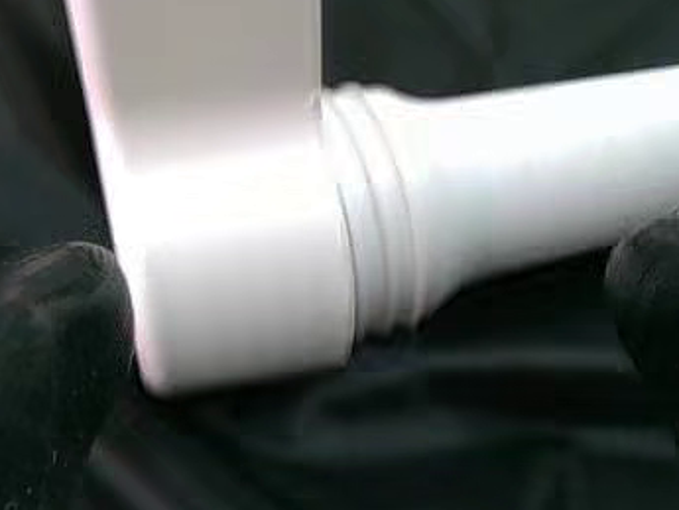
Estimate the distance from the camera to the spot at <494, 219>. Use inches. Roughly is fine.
6
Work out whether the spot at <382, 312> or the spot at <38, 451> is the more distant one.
spot at <382, 312>
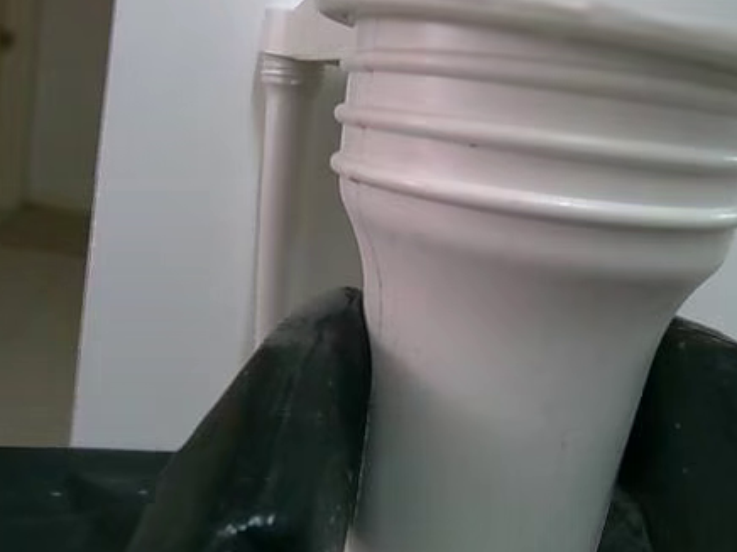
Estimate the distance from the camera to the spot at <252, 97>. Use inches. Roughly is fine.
23
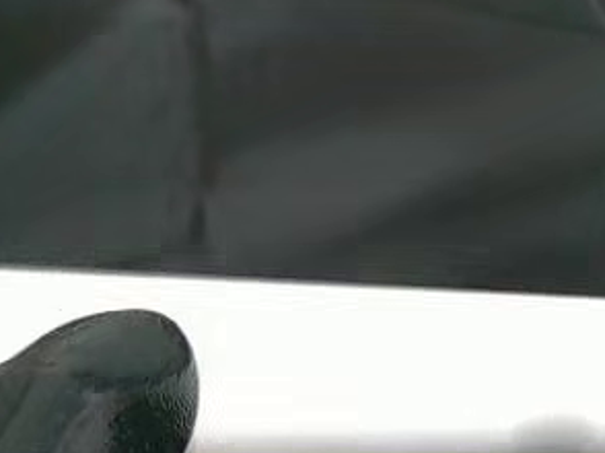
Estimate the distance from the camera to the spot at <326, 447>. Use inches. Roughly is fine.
5
